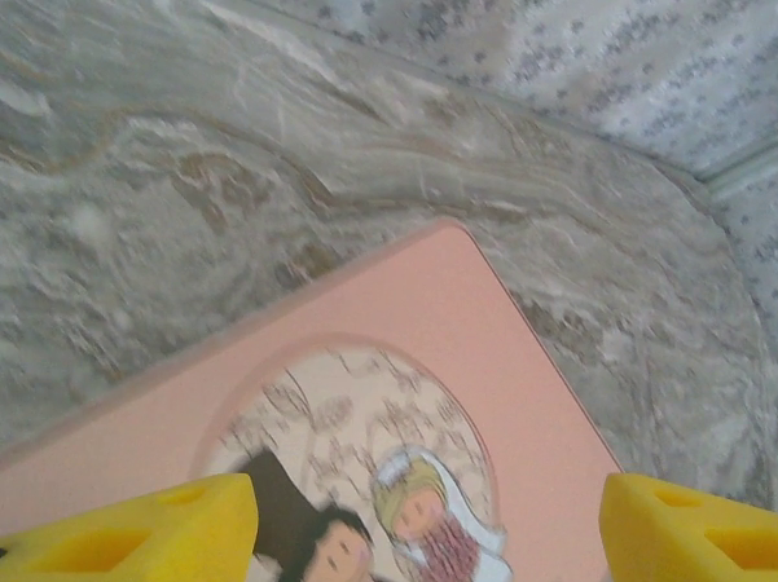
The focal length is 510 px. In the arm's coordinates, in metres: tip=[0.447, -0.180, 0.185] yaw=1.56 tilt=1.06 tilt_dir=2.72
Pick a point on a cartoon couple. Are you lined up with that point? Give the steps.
Cartoon couple: pixel (320, 546)
Going straight down, the gripper lands at: (273, 529)
Error right in the picture ≈ 0.016 m
Error up in the picture ≈ -0.004 m
Picture right, in the arm's axes = (cos(yaw), sin(yaw)) = (cos(1.56), sin(1.56)) = (0.011, 1.000)
Picture up, in the arm's axes = (-sin(yaw), cos(yaw)) = (-1.000, 0.011)
Move = error right × picture right + error up × picture up = 0.016 × (0.011, 1.000) + (-0.004) × (-1.000, 0.011) = (0.004, 0.016) m
New position = tip + move = (0.447, -0.180) + (0.004, 0.016) = (0.451, -0.164) m
Length of the move = √(0.004² + 0.016²) = 0.016 m
Lined up (within 0.02 m)? 0.016 < 0.02, so yes
